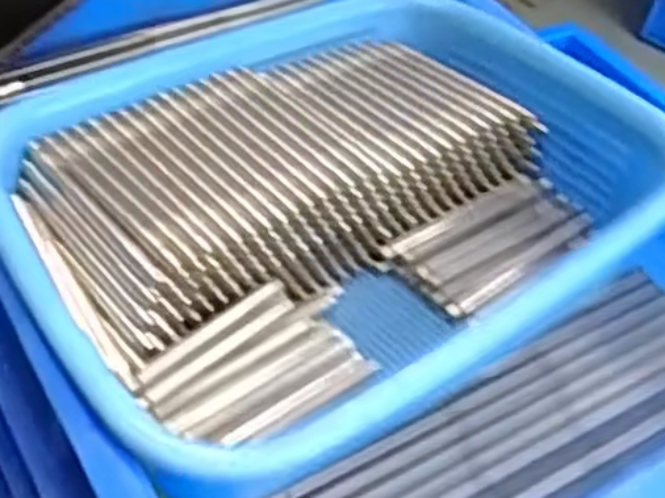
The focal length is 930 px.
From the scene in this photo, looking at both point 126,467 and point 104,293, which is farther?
point 104,293

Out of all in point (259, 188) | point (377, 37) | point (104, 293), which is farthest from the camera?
point (377, 37)

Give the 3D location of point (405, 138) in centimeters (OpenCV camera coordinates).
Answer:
(3.4, -5.3, 45.1)

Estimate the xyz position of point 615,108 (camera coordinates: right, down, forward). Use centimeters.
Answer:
(12.8, -6.5, 44.4)

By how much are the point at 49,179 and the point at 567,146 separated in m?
0.253

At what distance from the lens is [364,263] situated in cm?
45.0

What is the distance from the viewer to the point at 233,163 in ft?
1.340

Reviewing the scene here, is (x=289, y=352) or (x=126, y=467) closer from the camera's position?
(x=126, y=467)

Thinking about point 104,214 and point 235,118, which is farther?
point 235,118

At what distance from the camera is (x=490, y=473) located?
0.389 meters

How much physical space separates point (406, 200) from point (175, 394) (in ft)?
0.508

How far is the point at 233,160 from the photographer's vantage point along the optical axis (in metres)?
0.409

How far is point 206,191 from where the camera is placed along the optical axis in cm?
39.5

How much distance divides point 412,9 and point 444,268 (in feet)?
0.495

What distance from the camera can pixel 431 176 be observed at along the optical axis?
1.495 feet

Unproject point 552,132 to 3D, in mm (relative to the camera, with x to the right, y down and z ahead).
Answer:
(108, -59, 479)

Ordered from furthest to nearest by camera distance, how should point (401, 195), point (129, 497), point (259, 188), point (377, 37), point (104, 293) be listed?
point (377, 37) → point (401, 195) → point (259, 188) → point (104, 293) → point (129, 497)

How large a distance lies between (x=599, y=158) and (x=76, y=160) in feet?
0.808

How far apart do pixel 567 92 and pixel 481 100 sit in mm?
40

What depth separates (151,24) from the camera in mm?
571

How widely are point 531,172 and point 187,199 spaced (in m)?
0.192

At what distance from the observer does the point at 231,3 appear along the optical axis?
1.920 feet

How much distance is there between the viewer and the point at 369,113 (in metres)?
0.460
